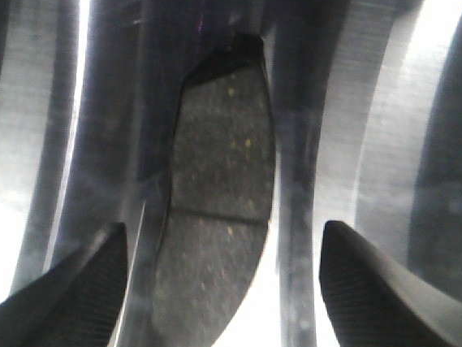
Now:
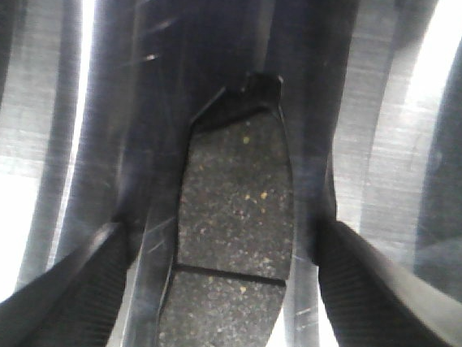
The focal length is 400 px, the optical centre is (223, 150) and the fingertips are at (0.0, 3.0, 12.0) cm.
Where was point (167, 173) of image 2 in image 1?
[162, 126]
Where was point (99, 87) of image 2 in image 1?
[99, 46]
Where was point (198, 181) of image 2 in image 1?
[189, 130]
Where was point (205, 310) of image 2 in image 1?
[197, 251]
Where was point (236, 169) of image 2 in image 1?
[223, 119]
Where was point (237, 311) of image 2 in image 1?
[225, 252]
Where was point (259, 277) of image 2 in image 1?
[244, 220]
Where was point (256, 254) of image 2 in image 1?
[241, 198]
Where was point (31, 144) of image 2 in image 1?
[38, 100]
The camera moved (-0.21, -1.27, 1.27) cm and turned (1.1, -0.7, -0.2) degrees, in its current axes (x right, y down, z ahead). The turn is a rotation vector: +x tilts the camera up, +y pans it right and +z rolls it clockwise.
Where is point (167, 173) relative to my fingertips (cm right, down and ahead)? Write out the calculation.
Match in image 1: (162, 126)
Lens distortion: small
Corrected for the turn = (162, 126) rotated by (-1.1, 0.7, 0.2) degrees = (167, 134)
Disparity in y = 134 − 173 = -39 px
Pixels from centre = 134 − 150 = -16 px
Depth = (focal length × move down − pixels from centre × move ahead) / disparity = (400 × (-1.27) − (-16) × 1.27) / (-39) = (-508 − (-20.32)) / (-39) = -487.68 / (-39) = 12.5 cm
Right of the camera = (x − centre x) × depth / focal length = (167 − 223) × 12.5 / 400 = -1.8 cm
Down from the camera = (y − centre y) × depth / focal length = (173 − 150) × 12.5 / 400 = 0.7 cm
Offset = (right, down, depth) − fingertips = (-1.8, 0.7, 12.5) − (0.0, 3.0, 12.0) = (-1.8, -2.3, 0.5) cm
Between the fingers? no
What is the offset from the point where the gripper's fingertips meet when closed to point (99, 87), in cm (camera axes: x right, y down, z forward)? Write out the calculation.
Match in image 1: (99, 46)
Lens distortion: small
Corrected for the turn = (99, 46) rotated by (-1.1, 0.7, 0.2) degrees = (105, 54)
Disparity in y = 54 − 87 = -33 px
Pixels from centre = 54 − 150 = -96 px
Depth = (focal length × move down − pixels from centre × move ahead) / disparity = (400 × (-1.27) − (-96) × 1.27) / (-33) = (-508 − (-121.92)) / (-33) = -386.08 / (-33) = 11.7 cm
Right of the camera = (x − centre x) × depth / focal length = (99 − 223) × 11.7 / 400 = -3.6 cm
Down from the camera = (y − centre y) × depth / focal length = (87 − 150) × 11.7 / 400 = -1.8 cm
Offset = (right, down, depth) − fingertips = (-3.6, -1.8, 11.7) − (0.0, 3.0, 12.0) = (-3.6, -4.8, -0.3) cm
Between the fingers? no
